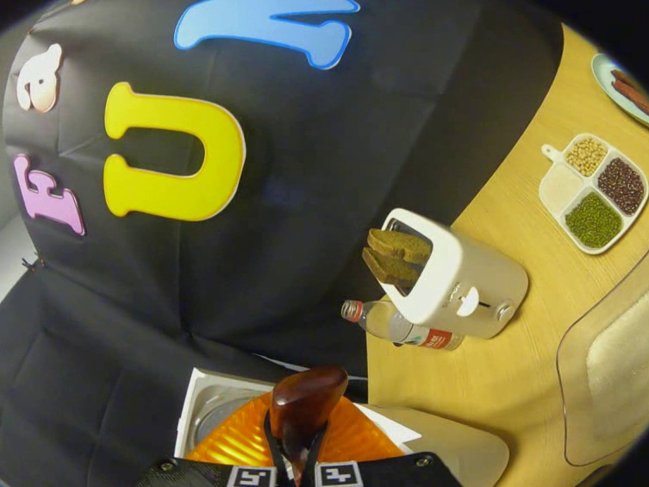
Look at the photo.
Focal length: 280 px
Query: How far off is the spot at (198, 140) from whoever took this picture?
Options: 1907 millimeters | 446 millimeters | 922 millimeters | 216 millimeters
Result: 446 millimeters
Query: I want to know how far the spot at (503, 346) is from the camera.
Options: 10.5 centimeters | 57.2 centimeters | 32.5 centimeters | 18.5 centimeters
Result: 32.5 centimeters
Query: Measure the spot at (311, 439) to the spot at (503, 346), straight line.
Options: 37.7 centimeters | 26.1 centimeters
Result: 37.7 centimeters
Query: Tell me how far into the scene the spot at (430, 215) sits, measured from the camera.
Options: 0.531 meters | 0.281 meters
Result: 0.531 meters
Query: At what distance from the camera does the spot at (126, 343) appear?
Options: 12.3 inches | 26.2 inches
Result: 26.2 inches
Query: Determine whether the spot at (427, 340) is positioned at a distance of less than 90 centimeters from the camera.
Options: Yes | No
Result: Yes
